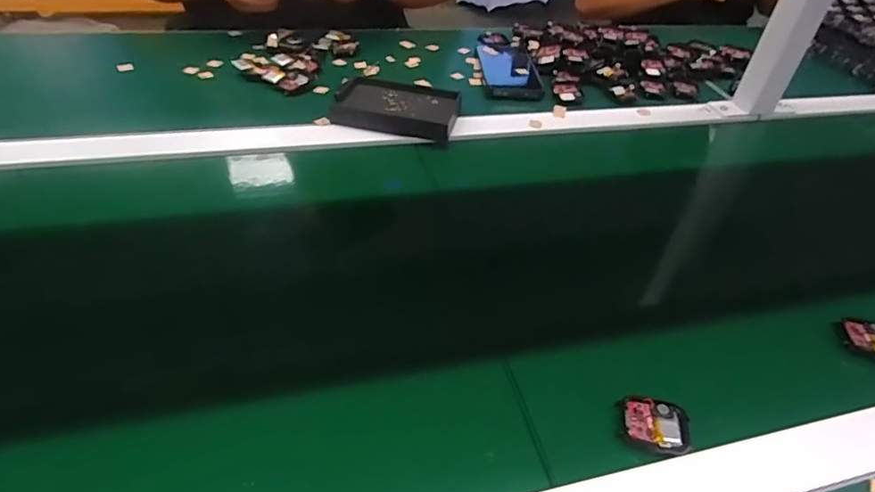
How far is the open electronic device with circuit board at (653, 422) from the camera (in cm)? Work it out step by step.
Edges: (622, 425), (688, 425)
Real span ≈ 4.4 cm
Apparent span = 688 - 622 = 66 px
Focal length ≈ 530 px
Distance = focal length * real span / apparent span = 530 * 4.4 / 66 = 35.3 cm
